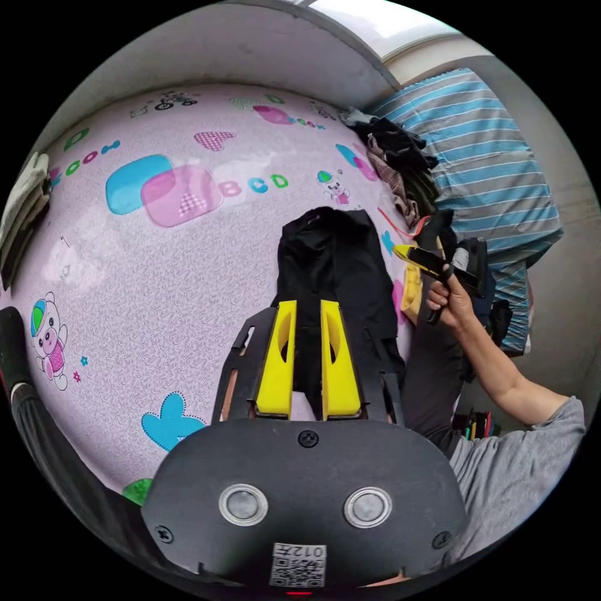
The distance from the camera to point (340, 152) is 55.0 cm.
Of point (404, 303) and point (300, 203), the shallower in depth is point (300, 203).
Comparing point (221, 238) and point (183, 334), the smaller distance from the camera belongs to point (183, 334).
Point (154, 310) sits 20.9 cm from the camera.
The picture puts point (198, 405) at a depth of 22.0 cm.
